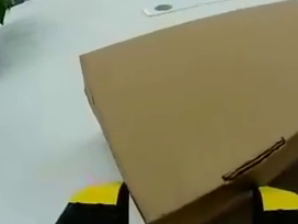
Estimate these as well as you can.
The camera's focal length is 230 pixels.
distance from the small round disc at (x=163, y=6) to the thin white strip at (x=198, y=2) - 3.4 in
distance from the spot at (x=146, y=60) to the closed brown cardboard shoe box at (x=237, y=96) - 2.7 in
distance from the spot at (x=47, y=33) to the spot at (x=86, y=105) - 12.4 in
